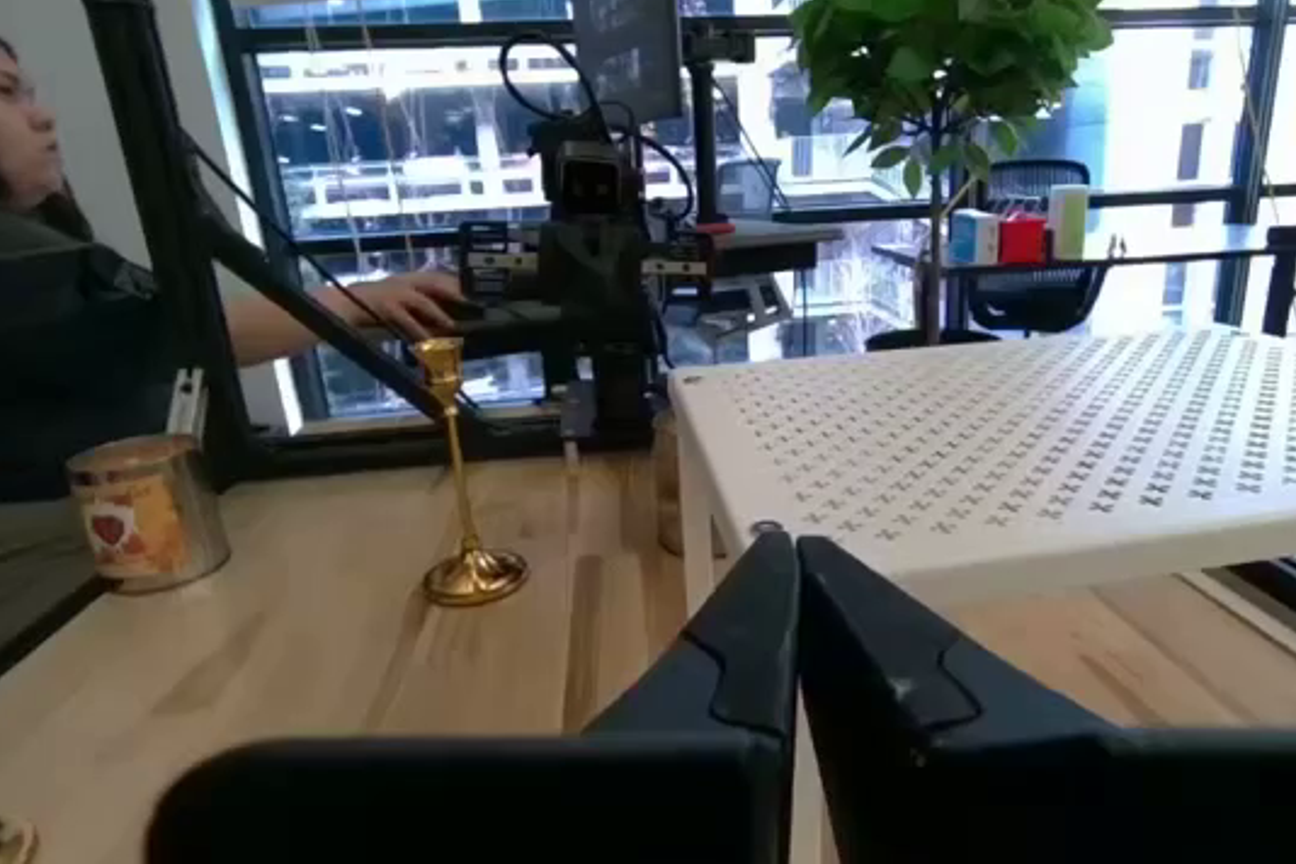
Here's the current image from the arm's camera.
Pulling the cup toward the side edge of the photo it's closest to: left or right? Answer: Left.
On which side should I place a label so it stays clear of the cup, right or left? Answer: Right.
